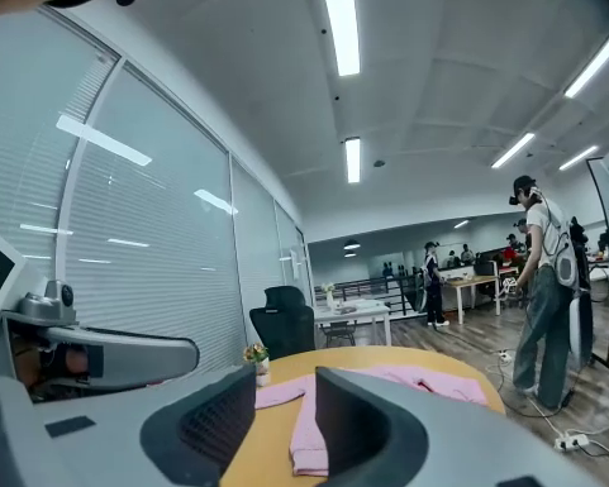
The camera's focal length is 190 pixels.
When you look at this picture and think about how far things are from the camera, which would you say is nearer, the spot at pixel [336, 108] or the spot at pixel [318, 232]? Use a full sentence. Measured from the camera, the closer of the spot at pixel [336, 108] and the spot at pixel [318, 232] is the spot at pixel [336, 108].
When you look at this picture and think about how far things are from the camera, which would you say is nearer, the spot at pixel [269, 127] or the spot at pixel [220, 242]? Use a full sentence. Measured from the camera, the closer of the spot at pixel [269, 127] and the spot at pixel [220, 242] is the spot at pixel [220, 242].
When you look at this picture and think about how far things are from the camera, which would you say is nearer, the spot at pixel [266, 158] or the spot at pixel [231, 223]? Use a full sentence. Measured from the camera, the closer of the spot at pixel [266, 158] and the spot at pixel [231, 223] is the spot at pixel [231, 223].
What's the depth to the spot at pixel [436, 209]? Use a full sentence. From the viewpoint of this photo, the spot at pixel [436, 209] is 4.07 m away.
